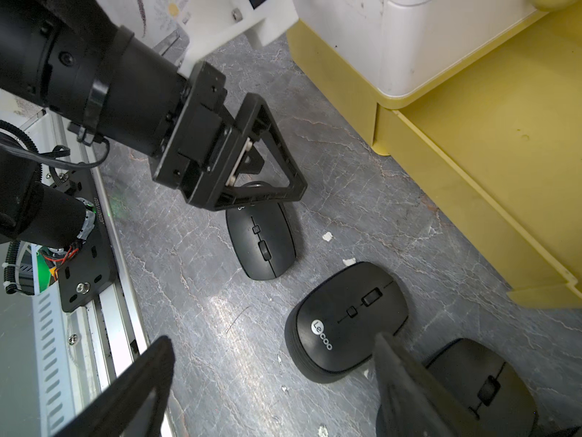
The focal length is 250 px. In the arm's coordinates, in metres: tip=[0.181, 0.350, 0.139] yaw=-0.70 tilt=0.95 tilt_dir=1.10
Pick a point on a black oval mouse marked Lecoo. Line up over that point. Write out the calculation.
Black oval mouse marked Lecoo: pixel (345, 321)
Going straight down, the gripper lands at: (308, 346)
Error right in the image ≈ 0.028 m
Error up in the image ≈ 0.015 m
Image right, in the arm's axes = (cos(yaw), sin(yaw)) = (cos(-0.70), sin(-0.70)) = (0.765, -0.644)
Image up, in the arm's axes = (-sin(yaw), cos(yaw)) = (0.644, 0.765)
Move = error right × image right + error up × image up = 0.028 × (0.765, -0.644) + 0.015 × (0.644, 0.765) = (0.031, -0.007) m
Goal = tip + move = (0.181, 0.350) + (0.031, -0.007) = (0.212, 0.343) m
Length of the move = √(0.031² + (-0.007)²) = 0.032 m
Already lined up (within 0.02 m)? 0.032 ≥ 0.02, so no
